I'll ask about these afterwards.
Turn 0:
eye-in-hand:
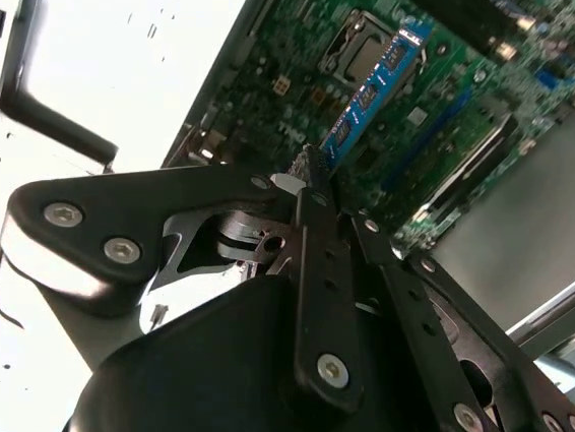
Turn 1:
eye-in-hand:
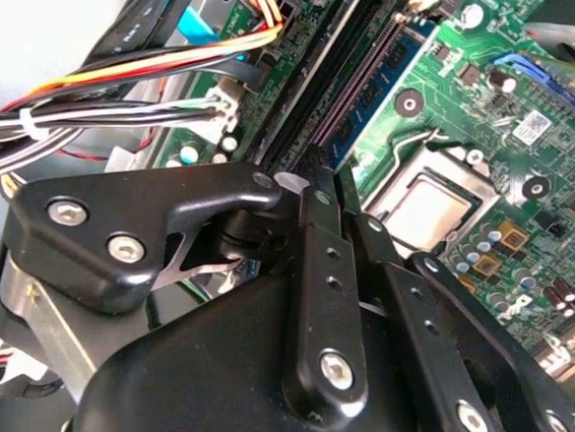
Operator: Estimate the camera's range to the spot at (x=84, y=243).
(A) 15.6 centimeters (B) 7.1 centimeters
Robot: B
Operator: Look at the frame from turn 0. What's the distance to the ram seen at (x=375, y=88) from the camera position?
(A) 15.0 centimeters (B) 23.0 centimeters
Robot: A
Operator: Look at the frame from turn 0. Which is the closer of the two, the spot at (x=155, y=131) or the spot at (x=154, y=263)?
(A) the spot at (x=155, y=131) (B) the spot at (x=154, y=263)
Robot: B
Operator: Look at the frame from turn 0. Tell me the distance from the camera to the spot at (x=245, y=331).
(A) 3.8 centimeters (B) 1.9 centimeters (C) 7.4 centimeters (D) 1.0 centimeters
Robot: C
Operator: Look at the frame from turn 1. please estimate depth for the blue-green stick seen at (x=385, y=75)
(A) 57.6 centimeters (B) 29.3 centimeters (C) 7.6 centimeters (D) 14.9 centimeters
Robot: D
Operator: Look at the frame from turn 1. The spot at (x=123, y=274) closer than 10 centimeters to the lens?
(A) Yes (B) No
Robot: A
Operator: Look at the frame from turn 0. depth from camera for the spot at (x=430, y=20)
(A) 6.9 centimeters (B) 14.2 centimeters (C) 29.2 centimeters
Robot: C
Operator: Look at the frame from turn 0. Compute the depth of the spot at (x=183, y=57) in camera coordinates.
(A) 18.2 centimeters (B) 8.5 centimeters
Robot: A
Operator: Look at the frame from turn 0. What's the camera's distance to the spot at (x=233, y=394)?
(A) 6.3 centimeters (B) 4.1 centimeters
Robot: A
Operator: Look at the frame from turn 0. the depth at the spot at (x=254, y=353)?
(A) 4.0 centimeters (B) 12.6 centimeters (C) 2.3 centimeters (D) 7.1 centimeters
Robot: D
